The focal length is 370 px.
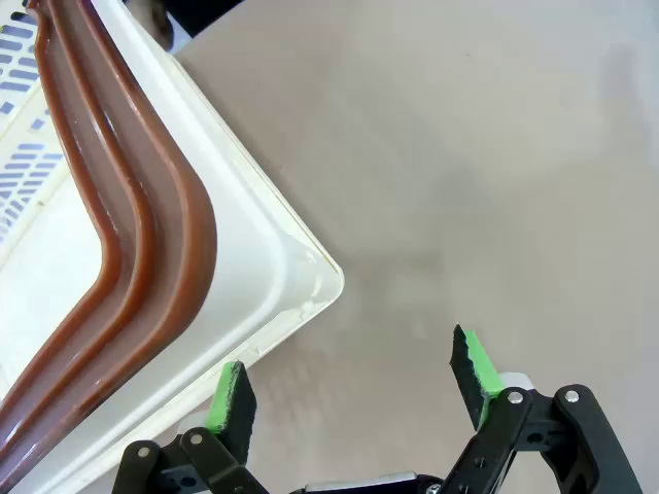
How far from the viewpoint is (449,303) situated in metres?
0.236

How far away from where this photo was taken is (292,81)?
0.267 m

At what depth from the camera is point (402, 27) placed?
25.9cm

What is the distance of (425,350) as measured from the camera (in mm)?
236

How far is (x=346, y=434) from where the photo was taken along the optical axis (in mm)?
237

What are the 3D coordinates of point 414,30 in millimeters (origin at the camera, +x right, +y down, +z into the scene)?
(68, -179, 257)

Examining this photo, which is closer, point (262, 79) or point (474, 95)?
point (474, 95)

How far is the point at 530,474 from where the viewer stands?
21.4cm

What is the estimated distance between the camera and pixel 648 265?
0.214 meters

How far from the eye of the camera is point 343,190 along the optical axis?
9.97 inches

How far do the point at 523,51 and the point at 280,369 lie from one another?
30.9cm

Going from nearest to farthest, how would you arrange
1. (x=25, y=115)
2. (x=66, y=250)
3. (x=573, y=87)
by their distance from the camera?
(x=25, y=115)
(x=573, y=87)
(x=66, y=250)

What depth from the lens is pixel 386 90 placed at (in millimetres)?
256

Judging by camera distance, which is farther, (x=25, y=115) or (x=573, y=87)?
(x=573, y=87)

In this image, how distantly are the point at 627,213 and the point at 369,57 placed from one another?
0.235 meters

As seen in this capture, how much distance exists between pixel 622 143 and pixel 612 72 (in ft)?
0.230

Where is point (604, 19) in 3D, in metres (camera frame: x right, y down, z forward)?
(0.264, -0.225, 0.233)

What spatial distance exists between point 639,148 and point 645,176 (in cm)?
2.4

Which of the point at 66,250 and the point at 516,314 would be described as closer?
the point at 516,314

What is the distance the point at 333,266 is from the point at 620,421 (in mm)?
258

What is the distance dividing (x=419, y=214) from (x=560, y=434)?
6.95 inches

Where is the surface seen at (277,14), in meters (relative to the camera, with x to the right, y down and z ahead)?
(-0.045, -0.207, 0.276)

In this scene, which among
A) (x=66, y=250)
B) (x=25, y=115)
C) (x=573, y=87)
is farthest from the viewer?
(x=66, y=250)
